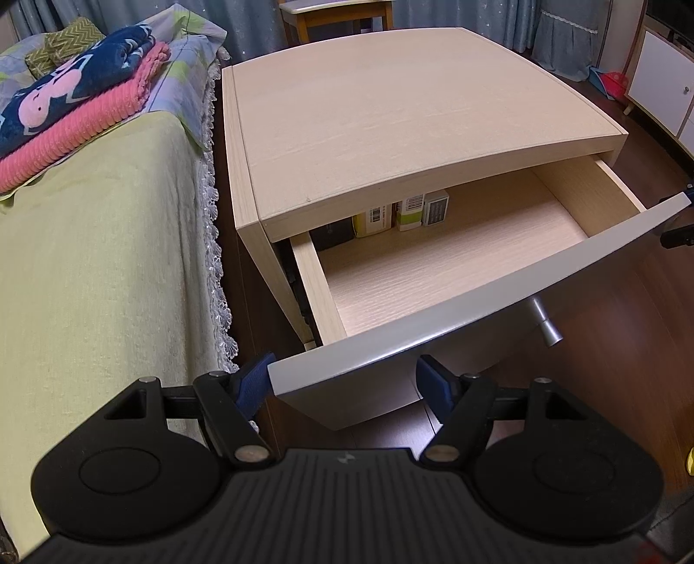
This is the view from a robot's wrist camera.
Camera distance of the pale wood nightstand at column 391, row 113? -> Roughly 0.271 m.
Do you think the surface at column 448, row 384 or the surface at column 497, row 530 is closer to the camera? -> Closer: the surface at column 497, row 530
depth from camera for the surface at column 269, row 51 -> Somewhere near 1.356 m.
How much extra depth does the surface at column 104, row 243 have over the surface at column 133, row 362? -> It's 0.057 m deeper.
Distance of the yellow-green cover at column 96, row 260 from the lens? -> Looks like 0.305 m.
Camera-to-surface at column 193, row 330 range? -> About 0.436 m from the camera.
